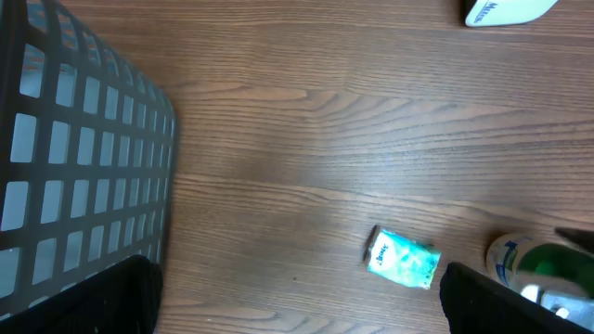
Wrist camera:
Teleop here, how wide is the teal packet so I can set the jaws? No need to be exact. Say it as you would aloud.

five centimetres

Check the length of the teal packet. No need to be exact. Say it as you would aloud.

eight centimetres

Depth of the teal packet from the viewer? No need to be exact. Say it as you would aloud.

thirty-four centimetres

